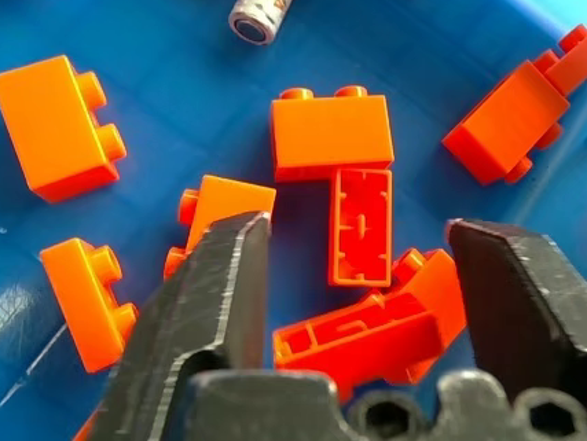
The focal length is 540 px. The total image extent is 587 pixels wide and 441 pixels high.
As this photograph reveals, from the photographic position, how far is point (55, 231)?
15.8cm

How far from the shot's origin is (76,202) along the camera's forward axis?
0.161 metres

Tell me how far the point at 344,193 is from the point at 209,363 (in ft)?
0.330

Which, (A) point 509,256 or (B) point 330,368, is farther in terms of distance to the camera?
(B) point 330,368

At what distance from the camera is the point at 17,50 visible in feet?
0.554

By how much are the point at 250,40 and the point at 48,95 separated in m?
0.065

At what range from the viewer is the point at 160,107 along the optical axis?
0.171 m

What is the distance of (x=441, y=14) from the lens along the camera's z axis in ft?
0.631

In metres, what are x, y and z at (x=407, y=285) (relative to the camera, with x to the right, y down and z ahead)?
(0.029, 0.016, 0.135)

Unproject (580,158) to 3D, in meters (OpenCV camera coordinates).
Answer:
(0.096, -0.021, 0.174)

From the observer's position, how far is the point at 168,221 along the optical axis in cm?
16.3

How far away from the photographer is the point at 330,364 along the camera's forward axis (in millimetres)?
122

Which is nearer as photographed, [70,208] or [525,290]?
[525,290]

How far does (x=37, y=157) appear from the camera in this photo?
14.4cm

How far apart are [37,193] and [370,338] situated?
0.312 ft

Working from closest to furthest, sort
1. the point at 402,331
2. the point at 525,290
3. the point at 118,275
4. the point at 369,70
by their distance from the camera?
1. the point at 525,290
2. the point at 402,331
3. the point at 118,275
4. the point at 369,70

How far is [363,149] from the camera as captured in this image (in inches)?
6.09

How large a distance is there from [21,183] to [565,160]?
6.88 inches

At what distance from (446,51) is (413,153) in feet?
0.136

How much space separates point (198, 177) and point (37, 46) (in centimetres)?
6.5

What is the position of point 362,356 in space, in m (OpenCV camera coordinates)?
(0.016, 0.031, 0.122)

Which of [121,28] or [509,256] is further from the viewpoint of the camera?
[121,28]

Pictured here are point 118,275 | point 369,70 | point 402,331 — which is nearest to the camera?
point 402,331
